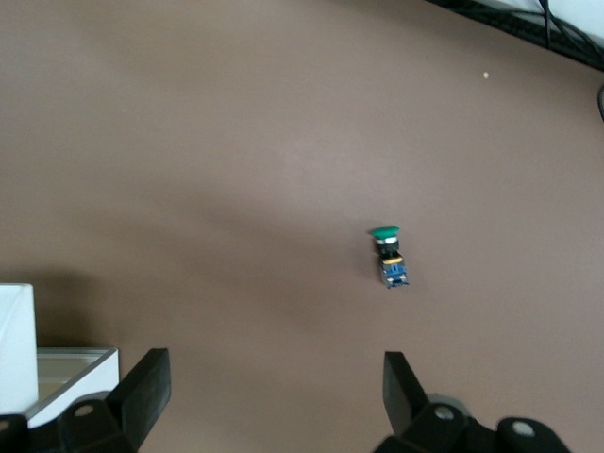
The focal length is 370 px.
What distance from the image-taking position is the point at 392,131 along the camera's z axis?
48.9cm

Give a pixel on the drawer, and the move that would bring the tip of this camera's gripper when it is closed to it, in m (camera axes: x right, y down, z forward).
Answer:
[80,362], offset (-0.297, 0.126, 0.335)

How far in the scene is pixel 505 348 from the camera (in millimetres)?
518

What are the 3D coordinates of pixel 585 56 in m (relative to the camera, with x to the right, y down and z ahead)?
(0.364, -0.222, 0.469)

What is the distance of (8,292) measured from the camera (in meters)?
0.370

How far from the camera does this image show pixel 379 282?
51.3 centimetres

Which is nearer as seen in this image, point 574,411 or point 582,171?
point 582,171

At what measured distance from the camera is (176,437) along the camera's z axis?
549 mm

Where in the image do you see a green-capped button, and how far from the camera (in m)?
[389,255], 0.478 m

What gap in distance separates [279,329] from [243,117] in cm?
30.2

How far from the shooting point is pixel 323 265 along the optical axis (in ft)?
1.682

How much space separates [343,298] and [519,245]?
0.253 metres

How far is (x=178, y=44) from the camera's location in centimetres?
48.6

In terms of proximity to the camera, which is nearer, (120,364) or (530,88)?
(530,88)

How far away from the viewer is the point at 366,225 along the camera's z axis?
1.655 feet

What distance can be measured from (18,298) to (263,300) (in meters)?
0.281

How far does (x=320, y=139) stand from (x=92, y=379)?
17.02 inches

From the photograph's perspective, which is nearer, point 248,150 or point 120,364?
point 248,150

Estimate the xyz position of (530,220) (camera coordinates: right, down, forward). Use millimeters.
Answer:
(310, -11, 497)
